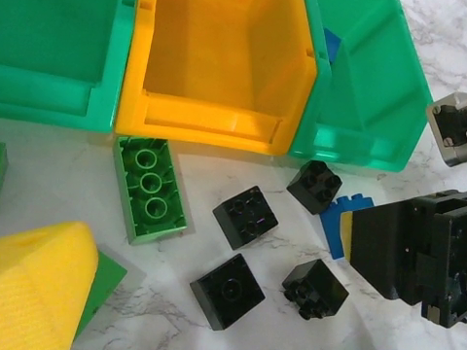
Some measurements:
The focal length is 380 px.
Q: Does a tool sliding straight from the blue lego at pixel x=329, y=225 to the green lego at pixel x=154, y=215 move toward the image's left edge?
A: Yes
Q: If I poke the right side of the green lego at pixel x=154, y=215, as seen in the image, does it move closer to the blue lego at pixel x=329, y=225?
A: No
